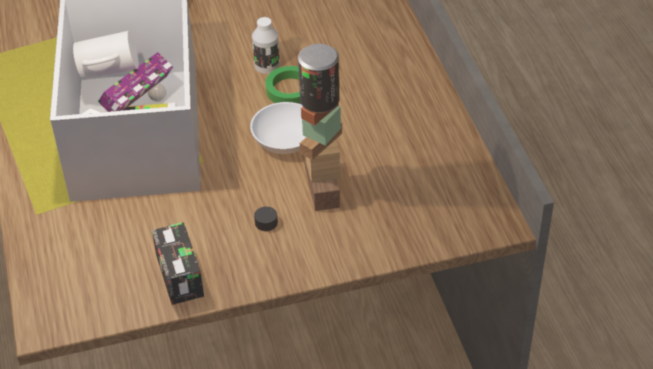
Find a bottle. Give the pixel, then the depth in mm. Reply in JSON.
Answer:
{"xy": [266, 47], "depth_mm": 2688}

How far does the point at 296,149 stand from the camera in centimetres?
251.7

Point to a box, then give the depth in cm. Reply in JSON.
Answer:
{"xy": [178, 263], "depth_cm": 225.8}

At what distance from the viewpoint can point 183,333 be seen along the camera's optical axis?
10.240 feet

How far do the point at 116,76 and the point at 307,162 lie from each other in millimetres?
552

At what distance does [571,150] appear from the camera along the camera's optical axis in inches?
140.11

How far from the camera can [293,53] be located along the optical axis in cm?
278.7

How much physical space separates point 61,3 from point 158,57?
0.227 meters

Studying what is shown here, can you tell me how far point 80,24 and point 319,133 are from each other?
62.7 cm

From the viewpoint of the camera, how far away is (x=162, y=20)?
2639 mm

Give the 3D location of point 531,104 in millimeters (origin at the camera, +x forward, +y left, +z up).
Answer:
(3699, -610, 237)

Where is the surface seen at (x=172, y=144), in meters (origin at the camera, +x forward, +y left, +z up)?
(2.391, 0.297, 0.078)

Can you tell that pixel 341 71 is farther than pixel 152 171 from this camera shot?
Yes

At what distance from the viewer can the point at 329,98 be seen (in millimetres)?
2271

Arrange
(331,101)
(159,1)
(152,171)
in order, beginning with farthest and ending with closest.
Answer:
(159,1), (152,171), (331,101)

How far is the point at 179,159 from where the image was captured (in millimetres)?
2421

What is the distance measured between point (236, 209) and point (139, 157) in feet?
0.700

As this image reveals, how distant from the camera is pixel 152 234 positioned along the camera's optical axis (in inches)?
91.18

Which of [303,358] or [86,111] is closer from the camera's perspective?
[86,111]
